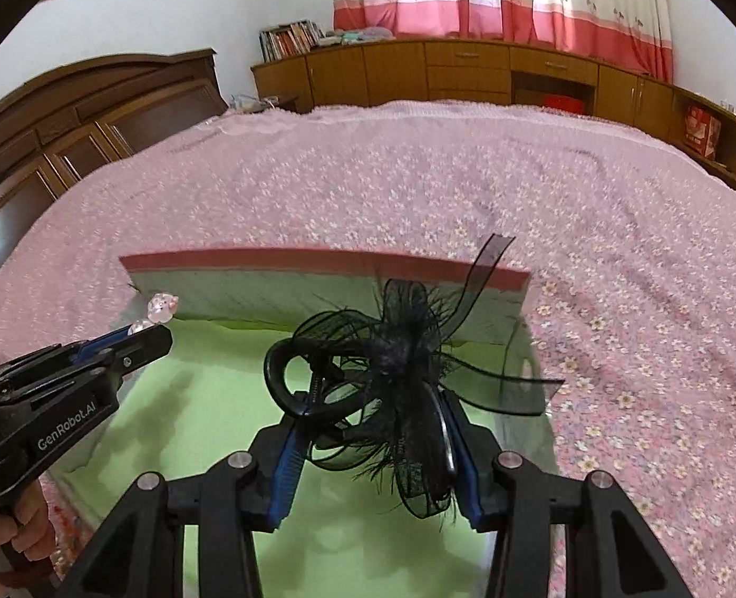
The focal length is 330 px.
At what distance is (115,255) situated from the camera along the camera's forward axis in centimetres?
35.9

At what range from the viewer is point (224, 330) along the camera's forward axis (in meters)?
0.215

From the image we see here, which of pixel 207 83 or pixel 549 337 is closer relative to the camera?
pixel 549 337

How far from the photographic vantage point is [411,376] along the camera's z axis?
3.94 inches

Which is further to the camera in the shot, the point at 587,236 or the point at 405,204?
the point at 405,204

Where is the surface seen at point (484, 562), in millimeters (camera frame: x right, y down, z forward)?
(53, 118, 103)

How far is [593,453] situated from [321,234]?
0.268 m

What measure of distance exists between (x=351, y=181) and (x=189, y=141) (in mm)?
710

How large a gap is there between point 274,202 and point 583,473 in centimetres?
37.6

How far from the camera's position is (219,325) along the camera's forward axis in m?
0.216

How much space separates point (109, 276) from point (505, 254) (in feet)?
1.505

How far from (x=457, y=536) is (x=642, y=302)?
21.3 centimetres

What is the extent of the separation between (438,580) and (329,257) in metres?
0.165

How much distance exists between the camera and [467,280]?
138mm

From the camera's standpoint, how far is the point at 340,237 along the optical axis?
27.9 centimetres

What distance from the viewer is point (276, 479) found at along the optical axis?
0.226 ft

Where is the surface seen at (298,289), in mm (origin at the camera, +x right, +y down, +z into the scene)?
(-39, -6, 179)

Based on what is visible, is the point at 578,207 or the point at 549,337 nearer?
the point at 549,337

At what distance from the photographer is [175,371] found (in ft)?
0.685

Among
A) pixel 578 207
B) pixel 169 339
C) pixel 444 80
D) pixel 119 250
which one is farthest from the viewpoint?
pixel 444 80

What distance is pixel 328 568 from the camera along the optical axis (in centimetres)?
11.2

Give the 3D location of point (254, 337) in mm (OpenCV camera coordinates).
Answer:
(-77, 25, 210)

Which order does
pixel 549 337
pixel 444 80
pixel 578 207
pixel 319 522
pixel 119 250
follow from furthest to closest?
pixel 444 80 > pixel 119 250 > pixel 578 207 > pixel 549 337 > pixel 319 522
